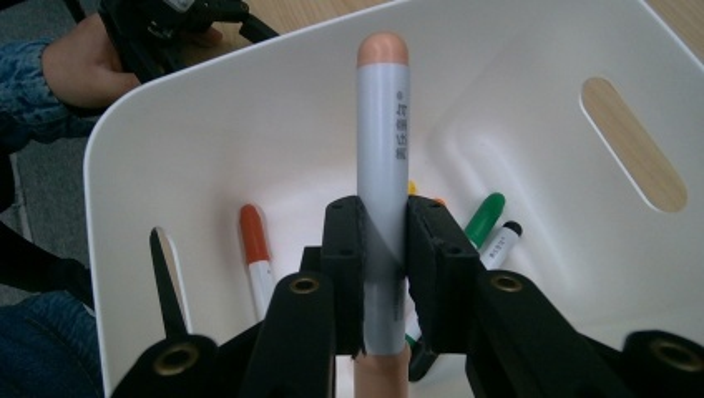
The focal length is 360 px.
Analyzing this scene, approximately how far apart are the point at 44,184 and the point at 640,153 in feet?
4.329

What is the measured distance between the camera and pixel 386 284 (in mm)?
106

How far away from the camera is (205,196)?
23.8cm

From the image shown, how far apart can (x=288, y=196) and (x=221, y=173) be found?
0.060 metres

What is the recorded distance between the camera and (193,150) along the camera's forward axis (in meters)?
0.206

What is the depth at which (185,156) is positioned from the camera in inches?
8.05

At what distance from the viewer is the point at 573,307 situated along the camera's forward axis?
0.248m

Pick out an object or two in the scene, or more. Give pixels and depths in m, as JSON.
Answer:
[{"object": "grey marker", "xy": [382, 166], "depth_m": 0.099}, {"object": "white bin", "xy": [168, 166], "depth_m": 0.197}]

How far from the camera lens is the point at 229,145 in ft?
0.721

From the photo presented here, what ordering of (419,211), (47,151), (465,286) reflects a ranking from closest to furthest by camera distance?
(465,286) < (419,211) < (47,151)

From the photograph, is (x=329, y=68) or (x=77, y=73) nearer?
(x=329, y=68)

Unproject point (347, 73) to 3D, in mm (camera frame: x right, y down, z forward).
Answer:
(-2, -70, 202)

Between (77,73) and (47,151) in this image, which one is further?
(47,151)

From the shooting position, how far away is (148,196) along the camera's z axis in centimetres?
18.2

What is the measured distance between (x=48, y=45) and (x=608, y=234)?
443mm

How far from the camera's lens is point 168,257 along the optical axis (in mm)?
183

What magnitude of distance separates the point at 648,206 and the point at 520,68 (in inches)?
4.23

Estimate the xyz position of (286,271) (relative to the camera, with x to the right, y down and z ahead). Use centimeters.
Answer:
(-4.8, 5.3, 26.6)
